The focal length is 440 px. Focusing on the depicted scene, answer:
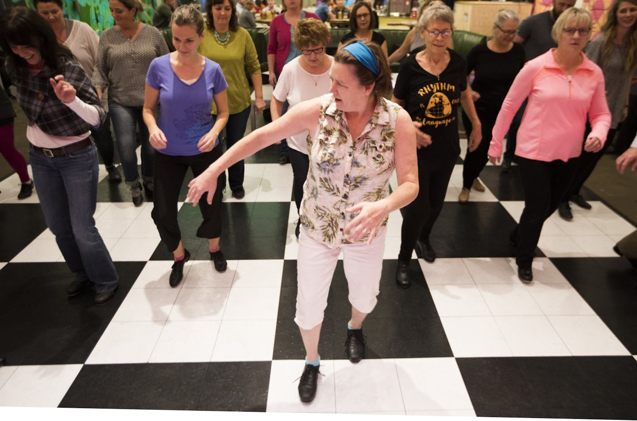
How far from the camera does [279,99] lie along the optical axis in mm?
2697

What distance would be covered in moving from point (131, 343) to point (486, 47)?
3189 millimetres

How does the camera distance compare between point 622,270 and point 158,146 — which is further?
point 622,270

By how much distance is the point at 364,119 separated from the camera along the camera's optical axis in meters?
1.49

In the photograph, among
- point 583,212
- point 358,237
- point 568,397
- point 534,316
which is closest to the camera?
point 358,237

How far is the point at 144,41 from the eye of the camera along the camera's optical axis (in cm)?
323

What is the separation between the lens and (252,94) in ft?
18.7

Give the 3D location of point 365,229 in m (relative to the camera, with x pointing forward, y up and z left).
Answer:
(1.27, -0.06, -0.14)

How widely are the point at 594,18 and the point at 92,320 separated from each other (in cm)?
598

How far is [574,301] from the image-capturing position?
2.52m

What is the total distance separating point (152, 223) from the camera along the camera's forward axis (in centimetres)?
330

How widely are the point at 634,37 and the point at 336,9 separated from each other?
7.72 metres

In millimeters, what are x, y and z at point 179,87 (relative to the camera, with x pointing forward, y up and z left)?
(2273, 639, 727)

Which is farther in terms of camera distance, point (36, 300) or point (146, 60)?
point (146, 60)

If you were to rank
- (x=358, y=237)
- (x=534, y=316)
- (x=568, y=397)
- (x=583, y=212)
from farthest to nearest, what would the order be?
(x=583, y=212) > (x=534, y=316) > (x=568, y=397) > (x=358, y=237)

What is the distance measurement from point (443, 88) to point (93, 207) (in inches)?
76.9

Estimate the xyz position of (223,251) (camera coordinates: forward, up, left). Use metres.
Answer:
(2.99, -0.28, 0.65)

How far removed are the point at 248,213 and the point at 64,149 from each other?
5.14 ft

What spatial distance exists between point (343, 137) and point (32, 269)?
2.42 meters

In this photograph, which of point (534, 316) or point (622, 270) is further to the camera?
point (622, 270)

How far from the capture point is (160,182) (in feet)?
7.83

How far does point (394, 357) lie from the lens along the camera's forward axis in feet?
6.98

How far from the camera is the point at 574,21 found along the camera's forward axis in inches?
86.6
